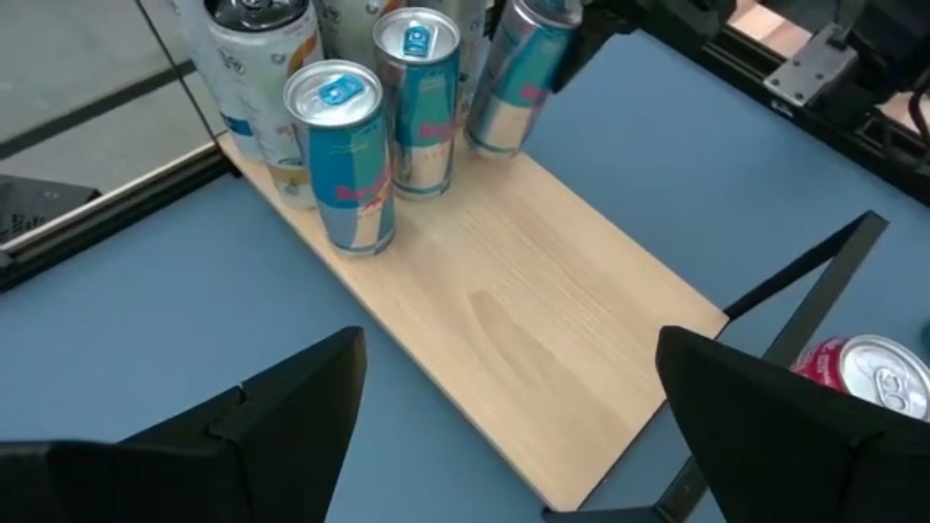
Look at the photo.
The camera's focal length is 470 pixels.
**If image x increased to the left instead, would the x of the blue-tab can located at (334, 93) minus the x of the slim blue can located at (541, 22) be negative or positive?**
positive

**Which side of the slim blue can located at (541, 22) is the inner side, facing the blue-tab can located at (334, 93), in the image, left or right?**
left

